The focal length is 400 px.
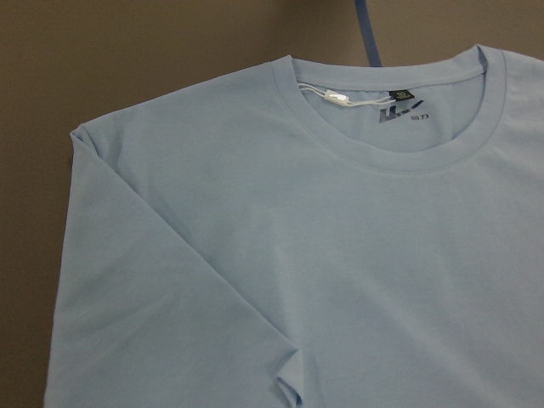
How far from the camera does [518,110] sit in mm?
322

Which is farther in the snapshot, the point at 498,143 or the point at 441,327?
the point at 498,143

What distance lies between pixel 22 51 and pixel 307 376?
0.320 m

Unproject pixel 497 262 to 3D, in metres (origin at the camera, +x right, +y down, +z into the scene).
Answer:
(0.153, 0.038, 0.269)

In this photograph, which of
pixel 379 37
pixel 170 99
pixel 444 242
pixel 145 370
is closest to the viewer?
pixel 145 370

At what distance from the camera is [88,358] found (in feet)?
0.747

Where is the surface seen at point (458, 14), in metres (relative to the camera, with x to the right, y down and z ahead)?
(0.171, -0.176, 0.361)

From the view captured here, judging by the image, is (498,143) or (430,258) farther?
(498,143)

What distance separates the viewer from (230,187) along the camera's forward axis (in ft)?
0.907

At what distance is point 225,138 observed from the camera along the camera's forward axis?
0.292 meters

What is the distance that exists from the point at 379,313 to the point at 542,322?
108 millimetres

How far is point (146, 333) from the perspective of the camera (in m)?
0.235

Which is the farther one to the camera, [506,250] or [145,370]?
[506,250]

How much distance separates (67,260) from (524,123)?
35.4 cm

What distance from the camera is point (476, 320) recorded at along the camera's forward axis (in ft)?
0.829

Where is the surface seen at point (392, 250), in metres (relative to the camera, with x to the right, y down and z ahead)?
(0.081, 0.030, 0.266)

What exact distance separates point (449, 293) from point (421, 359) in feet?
0.154

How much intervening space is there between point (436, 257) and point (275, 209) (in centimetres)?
11.3

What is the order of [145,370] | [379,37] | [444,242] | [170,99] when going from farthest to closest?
1. [379,37]
2. [170,99]
3. [444,242]
4. [145,370]

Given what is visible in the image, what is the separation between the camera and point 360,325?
0.246 metres

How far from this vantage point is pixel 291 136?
297 millimetres

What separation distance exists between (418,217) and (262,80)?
0.159 metres

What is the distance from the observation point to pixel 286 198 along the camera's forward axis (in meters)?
0.276
